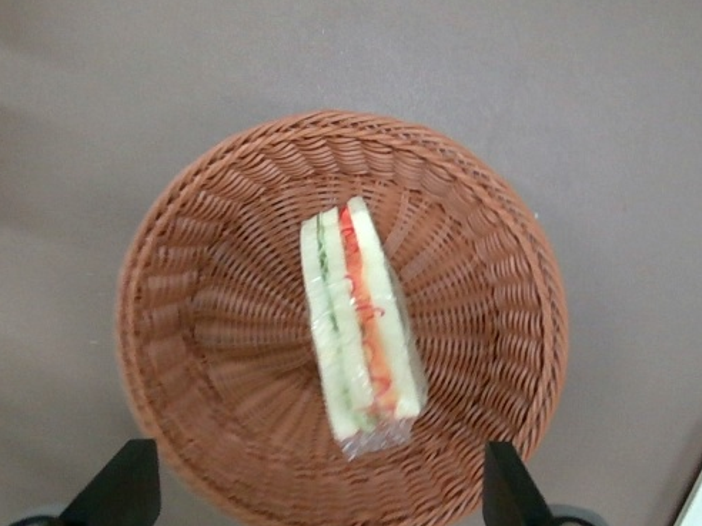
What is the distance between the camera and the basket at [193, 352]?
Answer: 40.5 cm
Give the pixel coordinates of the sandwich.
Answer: [360, 329]
